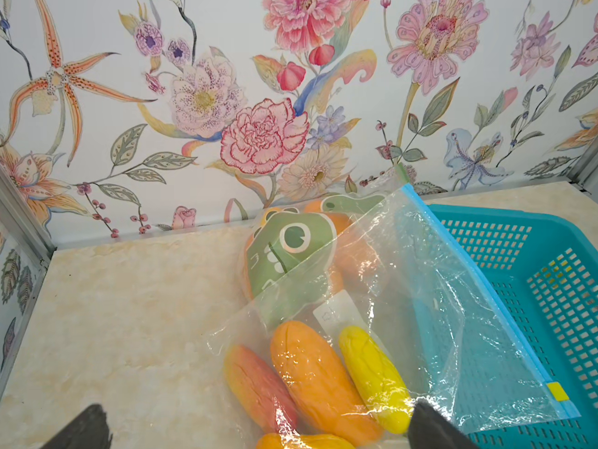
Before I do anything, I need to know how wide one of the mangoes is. That'd be about 6.6 cm.
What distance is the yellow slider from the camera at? Around 26.4 cm.
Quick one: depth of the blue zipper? Around 32.0 cm.
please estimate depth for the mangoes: Estimated at 34.8 cm.
